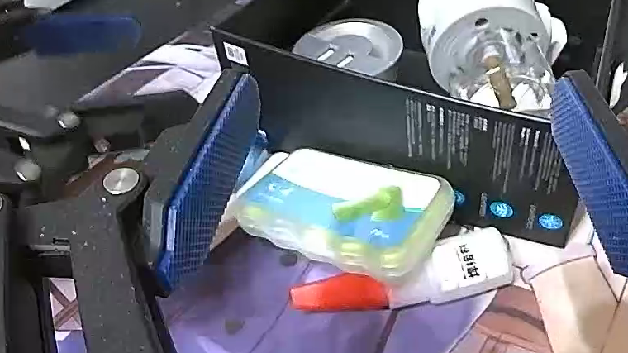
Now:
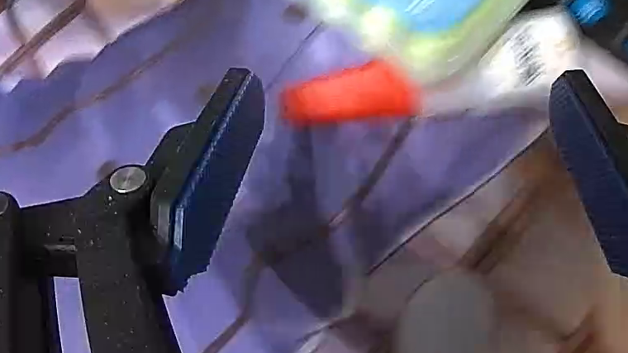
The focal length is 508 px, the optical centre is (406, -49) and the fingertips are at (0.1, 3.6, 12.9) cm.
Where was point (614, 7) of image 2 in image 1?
[516, 207]
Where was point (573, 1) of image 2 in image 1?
[488, 207]
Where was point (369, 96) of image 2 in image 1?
[358, 301]
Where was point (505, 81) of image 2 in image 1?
[451, 278]
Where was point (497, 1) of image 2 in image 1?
[430, 217]
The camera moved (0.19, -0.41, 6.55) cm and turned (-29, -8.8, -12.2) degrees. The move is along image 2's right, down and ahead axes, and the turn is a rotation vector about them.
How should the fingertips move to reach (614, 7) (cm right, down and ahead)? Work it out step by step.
In image 1: (516, 207)
Lens distortion: too large to triangulate
Estimated depth ~ 13.8 cm
Right of the camera ~ 6.0 cm
Down from the camera ~ 1.6 cm
From the fingertips = (right, down, depth) - fingertips = (6.0, 1.6, 13.8) - (0.1, 3.6, 12.9) = (5.9, -2.0, 0.9) cm
Is that point where the fingertips would close? no
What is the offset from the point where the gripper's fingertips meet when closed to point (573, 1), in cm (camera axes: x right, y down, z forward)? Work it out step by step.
In image 1: (488, 207)
Lens distortion: too large to triangulate
Estimated depth ~ 14.9 cm
Right of the camera ~ 5.1 cm
Down from the camera ~ 1.5 cm
From the fingertips = (right, down, depth) - fingertips = (5.1, 1.5, 14.9) - (0.1, 3.6, 12.9) = (5.0, -2.1, 2.0) cm
Is that point where the fingertips would close? no
